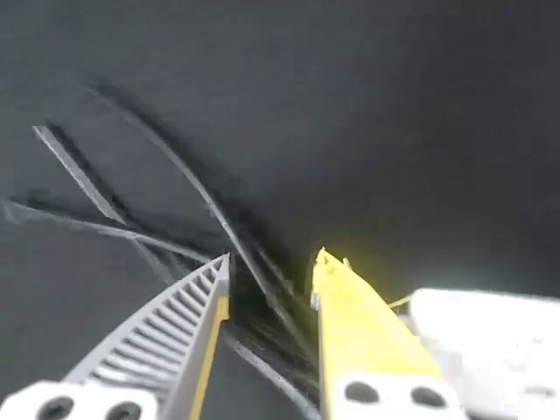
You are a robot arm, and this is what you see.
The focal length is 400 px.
Which object has the greater depth, pixel (452, 297) or pixel (85, 19)?
=> pixel (85, 19)
how far is pixel (80, 130) from pixel (85, 19) in real life
Write numbers in words.
=> four centimetres
In this picture, how far from the camera is pixel (110, 219)? Write numbers in words.
=> fourteen centimetres
Quick one: depth of pixel (294, 139)? Write numbers in words.
=> thirteen centimetres
Farther one, pixel (80, 130) or pixel (449, 399)?
=> pixel (80, 130)
What's the range from the camera to pixel (205, 171)? Write numbers in words.
=> thirteen centimetres
Can you measure pixel (294, 139) to pixel (205, 171)? Write numbers in words.
=> three centimetres
